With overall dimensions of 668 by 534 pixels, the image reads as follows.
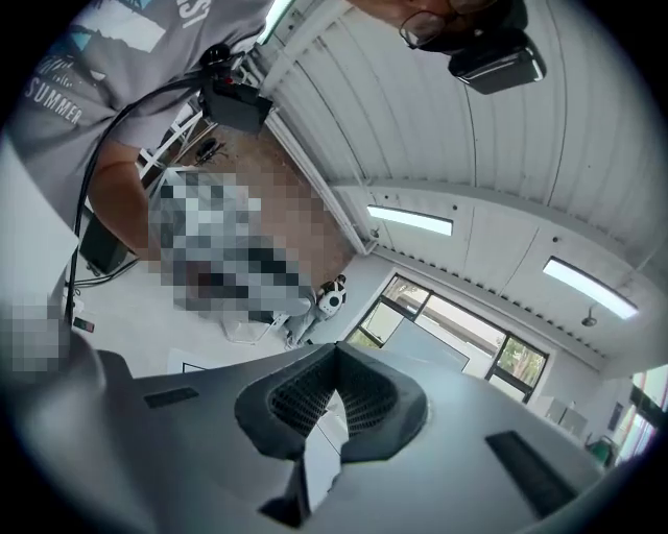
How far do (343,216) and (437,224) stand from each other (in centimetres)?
174.2

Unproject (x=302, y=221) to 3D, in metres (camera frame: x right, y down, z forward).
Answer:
(-0.600, -0.815, 2.791)

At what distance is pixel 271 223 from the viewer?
8.073ft

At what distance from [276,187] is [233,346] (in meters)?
2.386

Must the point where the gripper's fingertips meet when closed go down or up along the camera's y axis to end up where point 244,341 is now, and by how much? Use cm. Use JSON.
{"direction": "down", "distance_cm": 93.6}

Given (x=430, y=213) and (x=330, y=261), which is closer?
(x=430, y=213)

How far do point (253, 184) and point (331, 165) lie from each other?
1283mm

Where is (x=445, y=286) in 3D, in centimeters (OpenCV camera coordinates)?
(198.7, 36.6, 249.2)

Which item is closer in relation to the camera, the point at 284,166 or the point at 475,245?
the point at 475,245

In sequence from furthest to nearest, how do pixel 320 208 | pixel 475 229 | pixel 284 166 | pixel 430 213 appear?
pixel 320 208
pixel 284 166
pixel 430 213
pixel 475 229

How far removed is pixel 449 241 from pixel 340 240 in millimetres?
2200

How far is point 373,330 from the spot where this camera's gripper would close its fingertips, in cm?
329.6

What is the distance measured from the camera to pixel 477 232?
1.428 m

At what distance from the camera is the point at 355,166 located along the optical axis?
6.599 feet

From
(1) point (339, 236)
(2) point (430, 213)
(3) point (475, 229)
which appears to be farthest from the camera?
(1) point (339, 236)

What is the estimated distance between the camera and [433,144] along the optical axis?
3.493 ft

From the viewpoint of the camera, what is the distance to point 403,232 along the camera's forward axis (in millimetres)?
2565

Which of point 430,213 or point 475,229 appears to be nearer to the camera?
point 475,229

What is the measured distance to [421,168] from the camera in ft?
4.496

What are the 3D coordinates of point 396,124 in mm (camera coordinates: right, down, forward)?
(581, -1345, 1139)

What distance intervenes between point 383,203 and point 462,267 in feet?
5.264

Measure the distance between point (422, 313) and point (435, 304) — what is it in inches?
12.73

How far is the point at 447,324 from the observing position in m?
2.391

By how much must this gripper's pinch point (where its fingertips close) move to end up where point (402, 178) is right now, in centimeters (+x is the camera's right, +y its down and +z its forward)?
(81.2, -109.6, 155.1)

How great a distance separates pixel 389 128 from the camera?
4.001 feet

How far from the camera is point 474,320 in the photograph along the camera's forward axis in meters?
2.150

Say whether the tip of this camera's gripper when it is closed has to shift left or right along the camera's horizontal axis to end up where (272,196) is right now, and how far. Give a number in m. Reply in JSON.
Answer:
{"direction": "left", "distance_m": 0.984}
